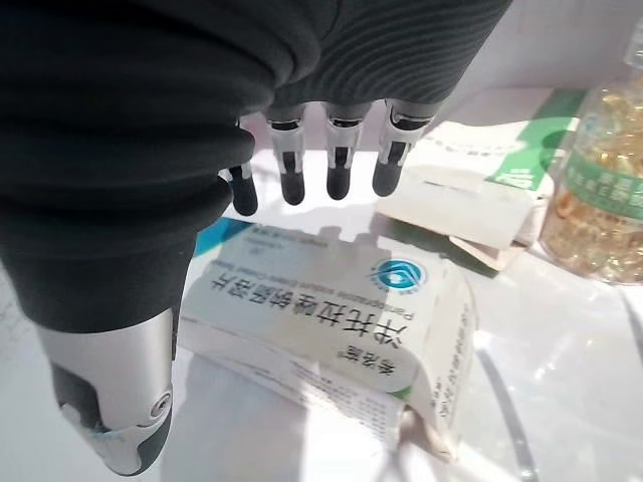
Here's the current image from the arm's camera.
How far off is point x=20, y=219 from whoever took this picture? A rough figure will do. Around 4 cm.
